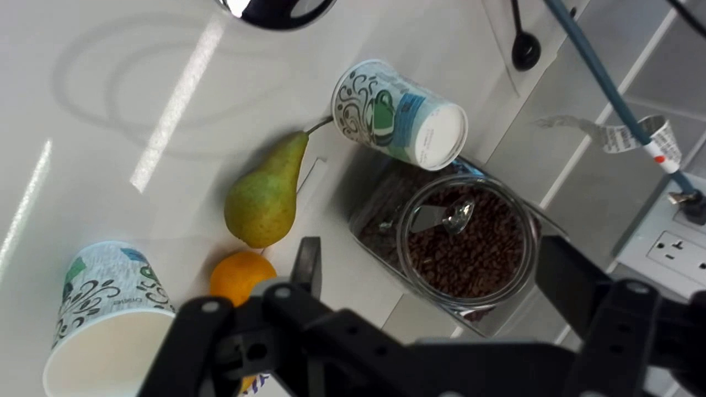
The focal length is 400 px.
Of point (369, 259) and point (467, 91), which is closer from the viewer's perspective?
point (467, 91)

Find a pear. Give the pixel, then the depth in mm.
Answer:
(265, 199), 346 mm

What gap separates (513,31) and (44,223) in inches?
20.23

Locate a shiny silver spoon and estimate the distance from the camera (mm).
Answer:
(459,216), 443 mm

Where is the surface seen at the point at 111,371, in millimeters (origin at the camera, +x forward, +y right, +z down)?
(288, -174, 121)

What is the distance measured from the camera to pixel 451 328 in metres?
0.543

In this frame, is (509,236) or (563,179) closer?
(509,236)

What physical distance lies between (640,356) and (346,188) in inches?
15.24

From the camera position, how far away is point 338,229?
483 mm

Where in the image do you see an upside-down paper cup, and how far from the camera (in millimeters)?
[400, 113], 337 millimeters

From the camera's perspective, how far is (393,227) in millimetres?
388

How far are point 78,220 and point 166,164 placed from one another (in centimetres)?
7.8

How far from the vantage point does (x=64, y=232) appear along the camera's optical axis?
0.319 m

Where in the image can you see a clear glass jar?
[403, 237]

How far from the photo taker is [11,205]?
29.2 cm

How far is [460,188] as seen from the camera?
41.6 cm

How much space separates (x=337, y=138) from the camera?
0.423 m

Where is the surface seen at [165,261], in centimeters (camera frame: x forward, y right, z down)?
(37.8, -17.7, 5.6)

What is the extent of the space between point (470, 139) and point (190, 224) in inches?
14.27

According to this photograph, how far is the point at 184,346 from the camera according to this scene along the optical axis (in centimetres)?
9.3

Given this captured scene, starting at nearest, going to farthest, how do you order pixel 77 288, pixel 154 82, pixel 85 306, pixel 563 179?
1. pixel 85 306
2. pixel 77 288
3. pixel 154 82
4. pixel 563 179
